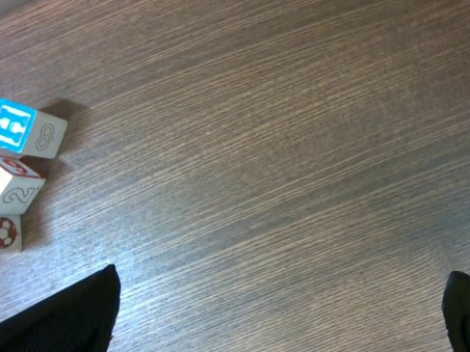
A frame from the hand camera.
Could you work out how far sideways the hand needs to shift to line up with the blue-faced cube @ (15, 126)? 17.4 cm left
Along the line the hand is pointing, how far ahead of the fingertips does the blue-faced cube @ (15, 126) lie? 13.4 cm
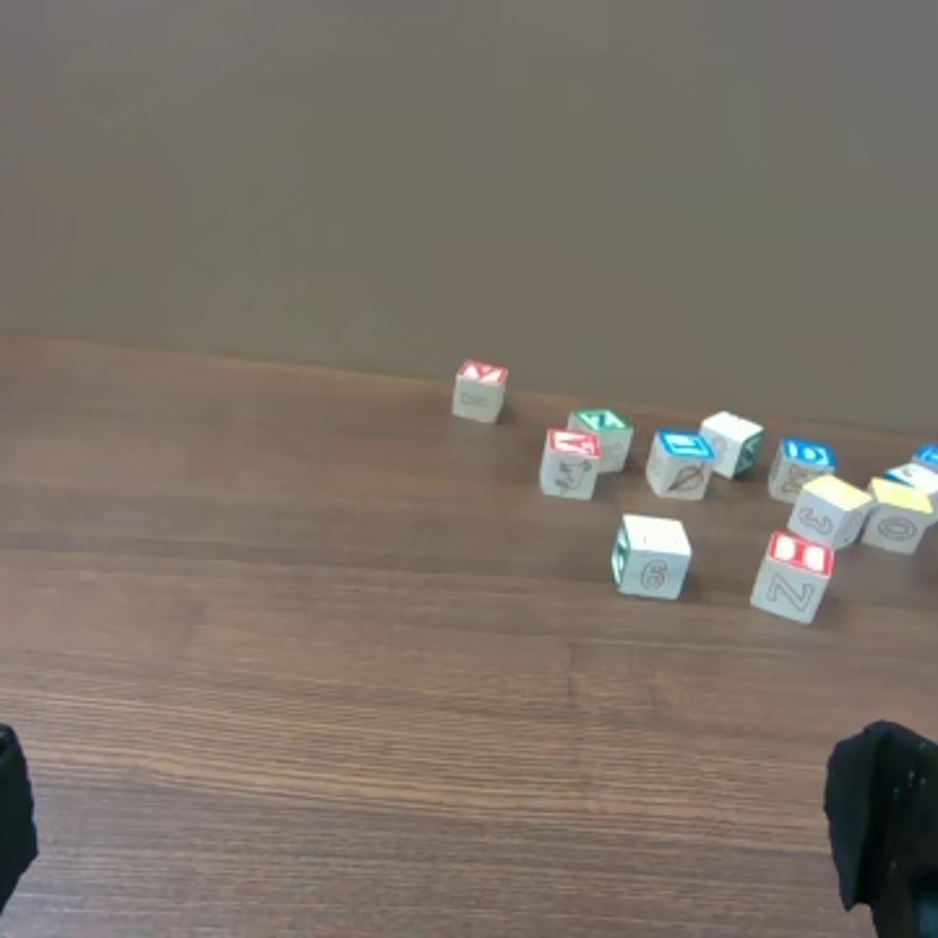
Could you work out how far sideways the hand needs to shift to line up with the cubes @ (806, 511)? 20.7 cm right
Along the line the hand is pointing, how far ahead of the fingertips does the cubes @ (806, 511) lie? 35.6 cm
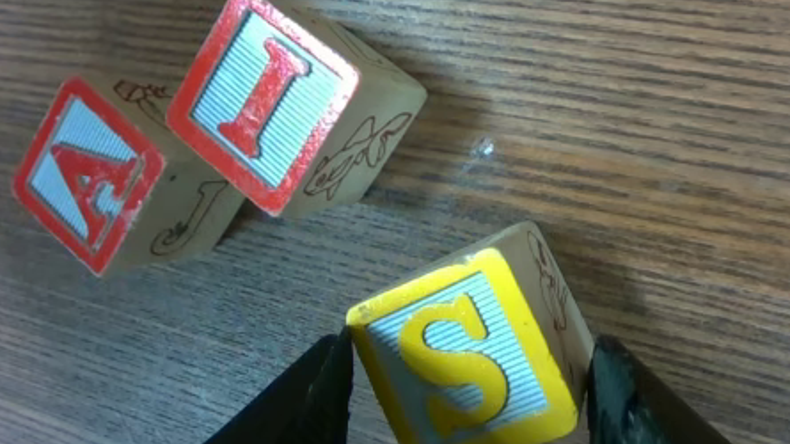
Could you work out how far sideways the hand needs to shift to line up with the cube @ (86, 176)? 7.3 cm left
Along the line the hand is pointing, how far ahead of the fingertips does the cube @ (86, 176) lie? 2.5 cm
